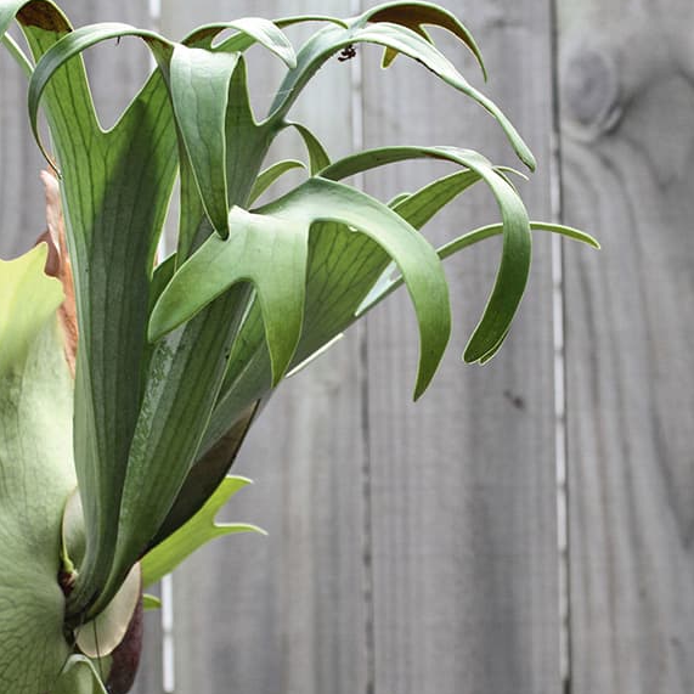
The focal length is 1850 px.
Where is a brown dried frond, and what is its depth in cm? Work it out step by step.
Location: (60, 263)
Opposite edges: (46, 170), (73, 372)
Apparent size = sqrt((73 - 46)**2 + (372 - 170)**2) = 204 px
Actual size ~ 11.0 cm
Depth = focal length * actual size / apparent size = 1850 * 11.0 / 204 = 99.8 cm
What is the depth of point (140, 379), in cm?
92.4
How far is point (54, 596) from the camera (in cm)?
95.5
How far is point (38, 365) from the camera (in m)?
0.980
